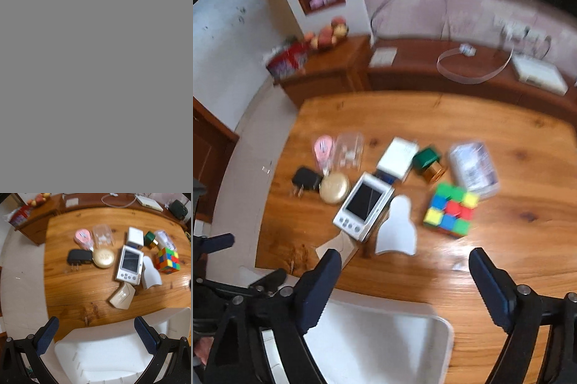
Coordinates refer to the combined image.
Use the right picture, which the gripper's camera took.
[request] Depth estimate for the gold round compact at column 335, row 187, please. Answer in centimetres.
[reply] Measured from the camera, the gold round compact at column 335, row 187 is 28.4 centimetres away.
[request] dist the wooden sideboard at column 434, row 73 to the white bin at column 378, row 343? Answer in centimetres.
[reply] Measured in 3D, the distance from the wooden sideboard at column 434, row 73 to the white bin at column 378, row 343 is 99.1 centimetres.
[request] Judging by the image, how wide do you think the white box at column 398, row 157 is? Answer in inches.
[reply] The white box at column 398, row 157 is approximately 1.7 inches in width.
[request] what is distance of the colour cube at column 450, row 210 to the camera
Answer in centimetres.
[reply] From the lens, the colour cube at column 450, row 210 is about 22.3 centimetres away.
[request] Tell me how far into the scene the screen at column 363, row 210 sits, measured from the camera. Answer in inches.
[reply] Seen from the camera, the screen at column 363, row 210 lies at a depth of 10.2 inches.
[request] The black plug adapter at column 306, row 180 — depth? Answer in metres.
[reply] The black plug adapter at column 306, row 180 appears at a camera distance of 0.286 metres.
